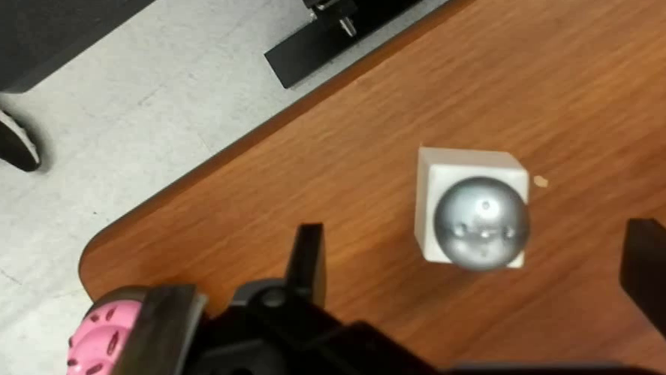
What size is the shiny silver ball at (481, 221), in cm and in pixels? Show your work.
Physical size ≈ 2.5 cm
Edges: (481, 176), (481, 270)
Size in the image = 270 - 176 = 94 px
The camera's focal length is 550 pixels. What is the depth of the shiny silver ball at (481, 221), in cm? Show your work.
Depth = focal length × physical size / size in the image = 550 × 2.5 / 94 = 14.6 cm
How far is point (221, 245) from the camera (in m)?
0.235
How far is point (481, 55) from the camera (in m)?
0.217
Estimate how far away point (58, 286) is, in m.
1.079
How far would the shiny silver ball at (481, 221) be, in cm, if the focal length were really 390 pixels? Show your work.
Depth = focal length × physical size / size in the image = 390 × 2.5 / 94 = 10.4 cm
